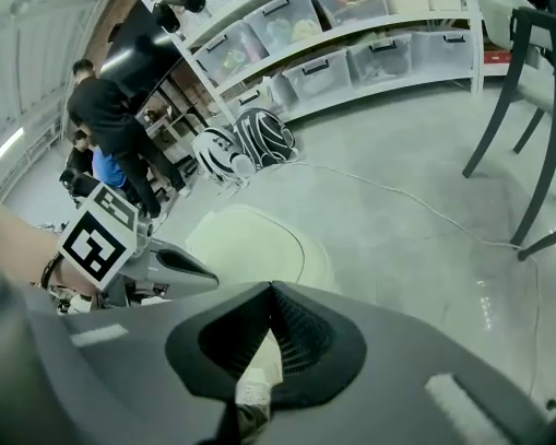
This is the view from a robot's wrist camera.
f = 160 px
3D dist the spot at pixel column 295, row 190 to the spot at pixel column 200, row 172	138.2cm
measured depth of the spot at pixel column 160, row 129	171.0cm
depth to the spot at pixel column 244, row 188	111.0cm
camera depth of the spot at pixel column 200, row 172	173.7cm
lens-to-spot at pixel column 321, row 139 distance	100.9cm
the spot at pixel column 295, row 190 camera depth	86.3cm
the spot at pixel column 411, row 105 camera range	77.4cm
